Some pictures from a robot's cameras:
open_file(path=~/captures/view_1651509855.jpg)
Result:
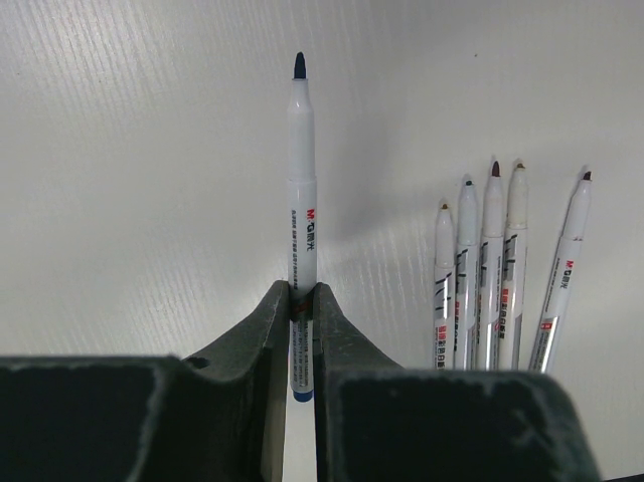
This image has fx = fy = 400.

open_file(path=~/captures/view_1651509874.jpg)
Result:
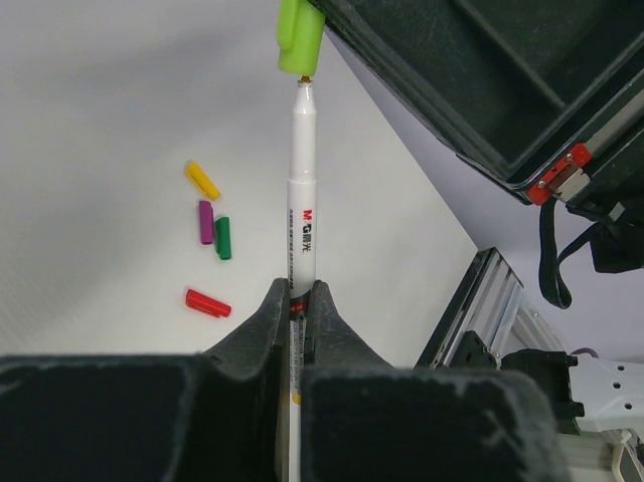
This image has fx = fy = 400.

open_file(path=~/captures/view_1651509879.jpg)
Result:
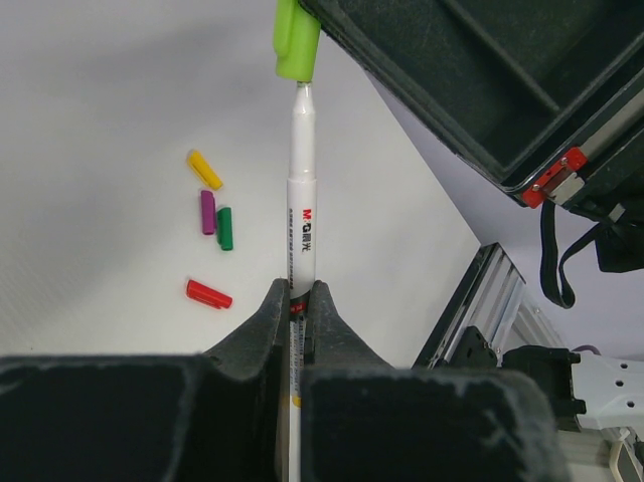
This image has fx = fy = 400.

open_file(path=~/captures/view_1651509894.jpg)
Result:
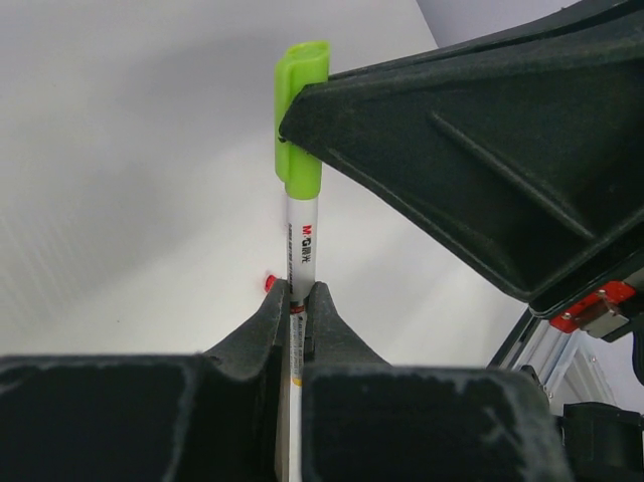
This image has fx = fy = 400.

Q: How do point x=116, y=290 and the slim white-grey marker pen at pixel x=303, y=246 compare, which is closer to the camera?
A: slim white-grey marker pen at pixel x=303, y=246
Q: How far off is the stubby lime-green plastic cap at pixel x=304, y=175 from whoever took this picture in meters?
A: 0.113
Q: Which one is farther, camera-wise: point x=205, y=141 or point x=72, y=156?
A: point x=205, y=141
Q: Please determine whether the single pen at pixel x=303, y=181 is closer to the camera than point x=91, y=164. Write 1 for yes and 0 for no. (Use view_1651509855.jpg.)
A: 1
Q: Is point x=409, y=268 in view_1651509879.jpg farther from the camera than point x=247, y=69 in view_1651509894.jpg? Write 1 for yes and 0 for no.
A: 1
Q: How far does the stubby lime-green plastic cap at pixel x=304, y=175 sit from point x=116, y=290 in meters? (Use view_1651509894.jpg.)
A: 0.208
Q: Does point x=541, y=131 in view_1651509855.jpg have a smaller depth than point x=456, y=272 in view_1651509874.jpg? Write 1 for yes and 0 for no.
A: 1
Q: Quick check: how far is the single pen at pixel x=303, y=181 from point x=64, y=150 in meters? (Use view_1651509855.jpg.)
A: 0.119
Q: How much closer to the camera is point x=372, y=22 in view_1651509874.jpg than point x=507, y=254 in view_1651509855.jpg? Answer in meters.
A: 0.097
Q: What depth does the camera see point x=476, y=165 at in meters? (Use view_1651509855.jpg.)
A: 0.185
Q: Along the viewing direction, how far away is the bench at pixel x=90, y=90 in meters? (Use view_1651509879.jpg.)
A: 0.342
